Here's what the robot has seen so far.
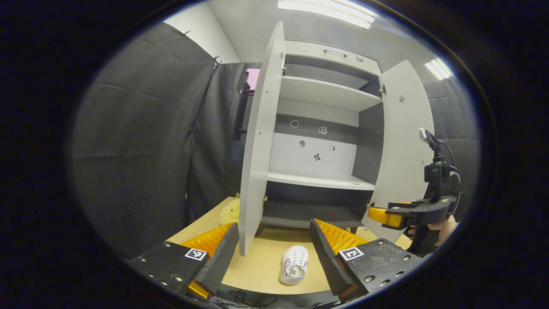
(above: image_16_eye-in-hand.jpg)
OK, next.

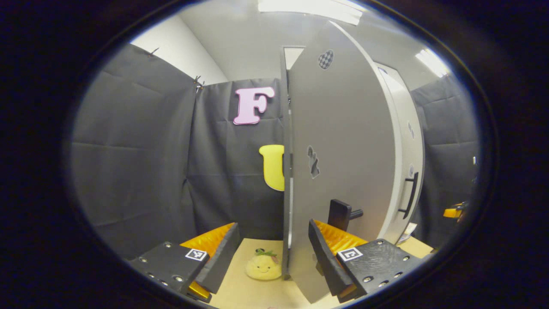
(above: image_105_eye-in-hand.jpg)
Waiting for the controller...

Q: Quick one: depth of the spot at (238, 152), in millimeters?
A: 901
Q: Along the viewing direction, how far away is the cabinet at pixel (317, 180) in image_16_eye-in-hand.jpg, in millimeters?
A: 537
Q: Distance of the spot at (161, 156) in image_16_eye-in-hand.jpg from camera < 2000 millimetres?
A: yes
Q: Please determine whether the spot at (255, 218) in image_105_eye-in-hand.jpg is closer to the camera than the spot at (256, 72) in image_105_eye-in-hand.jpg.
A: yes
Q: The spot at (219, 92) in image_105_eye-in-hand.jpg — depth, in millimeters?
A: 939
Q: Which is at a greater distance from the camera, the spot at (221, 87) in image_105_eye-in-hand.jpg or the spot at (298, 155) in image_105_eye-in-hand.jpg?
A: spot at (221, 87) in image_105_eye-in-hand.jpg
